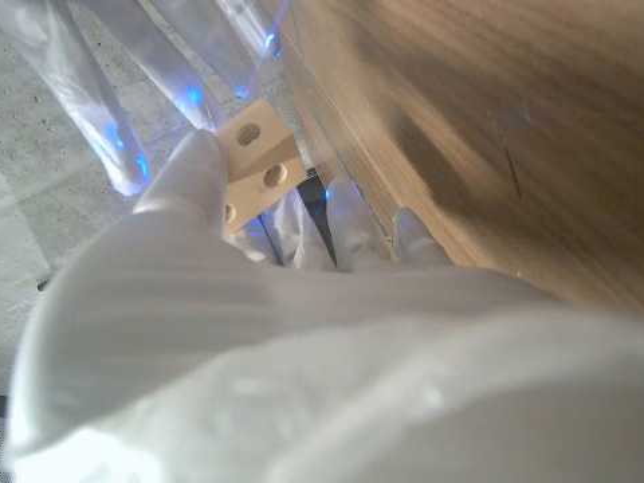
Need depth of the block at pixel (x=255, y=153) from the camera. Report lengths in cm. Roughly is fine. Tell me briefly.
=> Depth: 13 centimeters.
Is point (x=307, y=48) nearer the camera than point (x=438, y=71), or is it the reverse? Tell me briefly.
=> Point (x=438, y=71) is nearer the lens.
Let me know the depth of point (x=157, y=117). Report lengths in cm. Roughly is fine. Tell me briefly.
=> Around 64 centimeters.
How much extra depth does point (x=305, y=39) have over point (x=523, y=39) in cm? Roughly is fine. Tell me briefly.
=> 29 centimeters, approximately.
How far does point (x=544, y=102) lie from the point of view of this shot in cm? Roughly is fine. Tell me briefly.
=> Roughly 11 centimeters.
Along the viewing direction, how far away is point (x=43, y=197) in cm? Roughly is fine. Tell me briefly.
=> 66 centimeters from the camera.
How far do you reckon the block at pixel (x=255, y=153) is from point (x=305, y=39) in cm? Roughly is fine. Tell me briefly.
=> Just about 34 centimeters.
